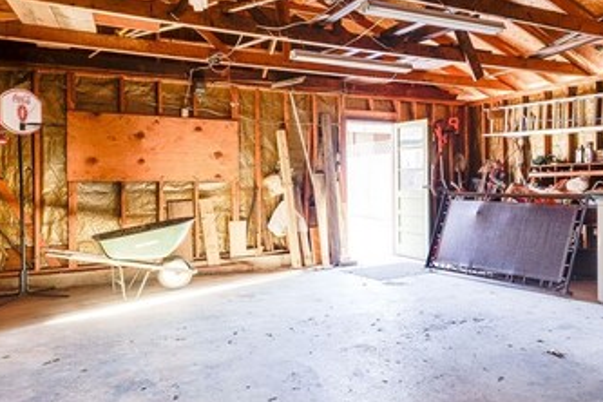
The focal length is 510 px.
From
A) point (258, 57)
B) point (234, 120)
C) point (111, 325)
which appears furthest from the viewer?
point (234, 120)

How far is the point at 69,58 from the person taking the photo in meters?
6.94

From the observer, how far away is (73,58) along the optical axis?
274 inches

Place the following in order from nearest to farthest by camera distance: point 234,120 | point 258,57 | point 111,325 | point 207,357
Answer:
1. point 207,357
2. point 111,325
3. point 258,57
4. point 234,120

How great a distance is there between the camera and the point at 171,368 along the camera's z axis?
373 centimetres

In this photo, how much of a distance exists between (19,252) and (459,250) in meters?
5.62

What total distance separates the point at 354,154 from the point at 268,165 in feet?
23.1

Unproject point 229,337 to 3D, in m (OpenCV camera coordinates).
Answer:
(-0.57, 1.14, 4.39)

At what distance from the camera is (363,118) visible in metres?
8.62

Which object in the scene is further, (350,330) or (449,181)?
(449,181)

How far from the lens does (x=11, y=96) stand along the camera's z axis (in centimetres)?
639

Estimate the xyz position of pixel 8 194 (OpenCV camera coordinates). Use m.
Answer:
(-3.51, -0.08, 6.78)

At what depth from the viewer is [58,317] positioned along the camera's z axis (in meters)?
5.41

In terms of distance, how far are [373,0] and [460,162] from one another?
520 centimetres

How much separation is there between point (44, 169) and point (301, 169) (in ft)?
11.3

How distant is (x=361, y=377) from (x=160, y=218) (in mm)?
4731

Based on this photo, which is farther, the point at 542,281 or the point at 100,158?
the point at 100,158

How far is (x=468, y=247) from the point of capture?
6.83 metres

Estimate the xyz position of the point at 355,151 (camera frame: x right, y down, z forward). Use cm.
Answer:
(164, -144, 1469)

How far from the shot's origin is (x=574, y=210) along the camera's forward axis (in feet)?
18.8

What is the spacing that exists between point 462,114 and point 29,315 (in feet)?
23.7

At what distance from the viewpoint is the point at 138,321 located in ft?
16.7

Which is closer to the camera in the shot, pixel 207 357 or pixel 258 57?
pixel 207 357
